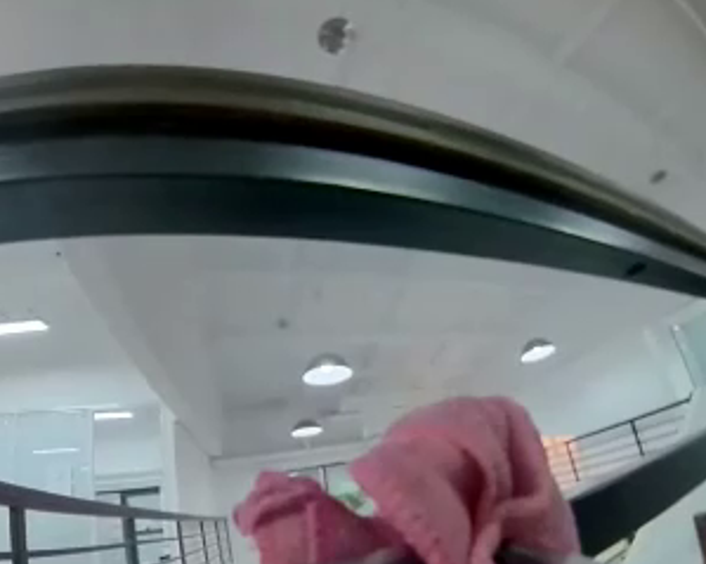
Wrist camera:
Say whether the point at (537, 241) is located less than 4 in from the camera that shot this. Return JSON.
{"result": false}
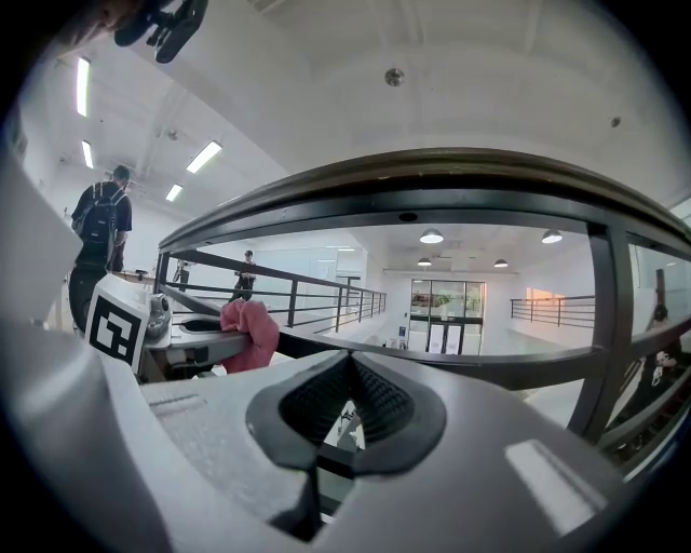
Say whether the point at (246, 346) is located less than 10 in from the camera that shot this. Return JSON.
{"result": true}
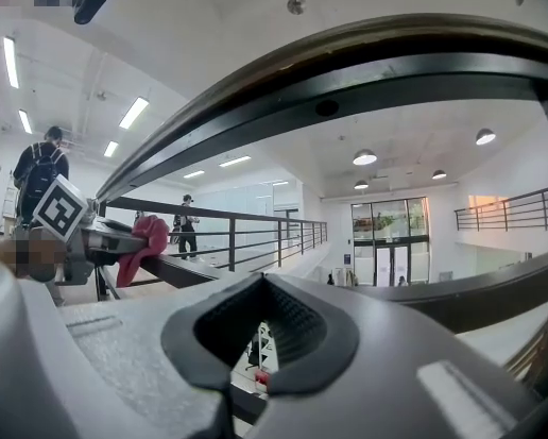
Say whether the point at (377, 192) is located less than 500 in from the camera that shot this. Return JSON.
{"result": true}
